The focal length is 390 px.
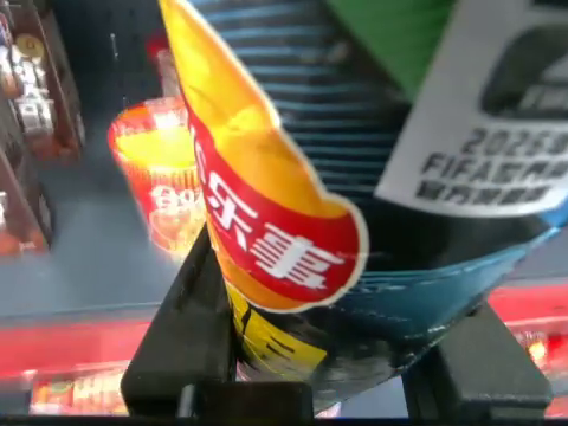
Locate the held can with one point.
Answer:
[291,237]

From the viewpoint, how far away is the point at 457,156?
3.8 centimetres

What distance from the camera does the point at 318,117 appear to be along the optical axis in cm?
3.7

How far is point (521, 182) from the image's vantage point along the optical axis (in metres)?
0.040

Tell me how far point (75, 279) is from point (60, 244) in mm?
42

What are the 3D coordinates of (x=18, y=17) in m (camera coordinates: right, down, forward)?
(-0.211, -0.155, 0.305)

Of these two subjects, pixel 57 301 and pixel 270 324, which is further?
pixel 57 301

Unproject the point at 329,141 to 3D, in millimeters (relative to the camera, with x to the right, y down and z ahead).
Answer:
(4, -7, 38)

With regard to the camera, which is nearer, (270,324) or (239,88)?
(239,88)

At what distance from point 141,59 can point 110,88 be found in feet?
0.172

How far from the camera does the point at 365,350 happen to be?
6.8cm

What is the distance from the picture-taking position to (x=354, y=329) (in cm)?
6.2

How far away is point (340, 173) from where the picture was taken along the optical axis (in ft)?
0.134

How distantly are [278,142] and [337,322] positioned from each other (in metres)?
0.033

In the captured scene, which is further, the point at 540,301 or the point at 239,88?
the point at 540,301

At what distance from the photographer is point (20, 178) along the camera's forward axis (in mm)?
273

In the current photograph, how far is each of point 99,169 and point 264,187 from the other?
40.0 centimetres

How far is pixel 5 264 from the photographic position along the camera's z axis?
1.006ft
